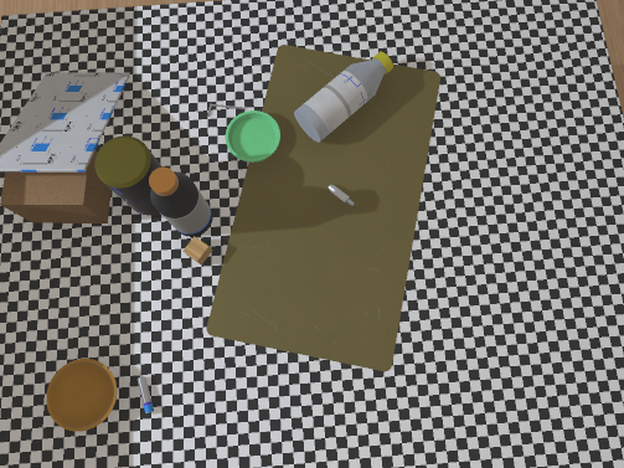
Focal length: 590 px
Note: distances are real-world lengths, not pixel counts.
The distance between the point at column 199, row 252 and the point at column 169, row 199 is 0.11 m.
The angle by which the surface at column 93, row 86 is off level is 30°.
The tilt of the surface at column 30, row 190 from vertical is 90°.
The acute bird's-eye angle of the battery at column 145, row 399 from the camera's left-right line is 72°.
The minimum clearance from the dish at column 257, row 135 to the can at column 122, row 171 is 0.09 m.
